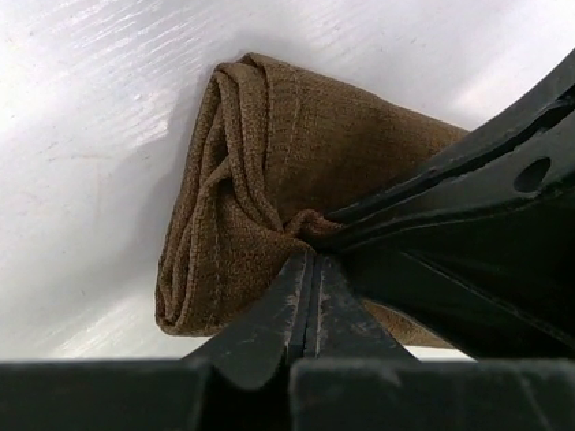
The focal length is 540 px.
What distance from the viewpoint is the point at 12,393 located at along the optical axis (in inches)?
1.37

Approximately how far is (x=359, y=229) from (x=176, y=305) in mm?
54

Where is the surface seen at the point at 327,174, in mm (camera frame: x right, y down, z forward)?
(12, -13, 164)

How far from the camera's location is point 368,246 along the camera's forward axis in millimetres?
136

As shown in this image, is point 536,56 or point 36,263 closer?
point 36,263

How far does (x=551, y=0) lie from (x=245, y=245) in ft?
0.587

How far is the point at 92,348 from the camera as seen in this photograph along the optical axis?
0.167 metres

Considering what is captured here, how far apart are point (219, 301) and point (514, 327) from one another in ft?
0.254

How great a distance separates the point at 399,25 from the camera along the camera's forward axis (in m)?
0.185

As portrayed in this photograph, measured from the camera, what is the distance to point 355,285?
0.481 feet

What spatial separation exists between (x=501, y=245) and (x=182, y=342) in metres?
0.110

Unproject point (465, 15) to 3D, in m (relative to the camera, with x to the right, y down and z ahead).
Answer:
(0.068, -0.077, 0.198)

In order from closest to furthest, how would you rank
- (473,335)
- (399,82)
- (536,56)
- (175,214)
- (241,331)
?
1. (241,331)
2. (473,335)
3. (175,214)
4. (399,82)
5. (536,56)

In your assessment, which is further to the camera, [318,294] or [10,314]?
[10,314]

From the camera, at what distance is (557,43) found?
230mm

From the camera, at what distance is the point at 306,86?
154 mm

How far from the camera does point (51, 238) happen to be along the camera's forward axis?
151 millimetres

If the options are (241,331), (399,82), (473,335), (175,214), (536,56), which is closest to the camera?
(241,331)

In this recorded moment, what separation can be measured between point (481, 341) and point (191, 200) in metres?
0.087

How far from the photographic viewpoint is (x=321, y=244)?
14.5 centimetres

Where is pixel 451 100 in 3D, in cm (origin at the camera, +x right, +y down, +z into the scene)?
(6.6, -4.6, 20.8)

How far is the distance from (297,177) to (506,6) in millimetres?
124
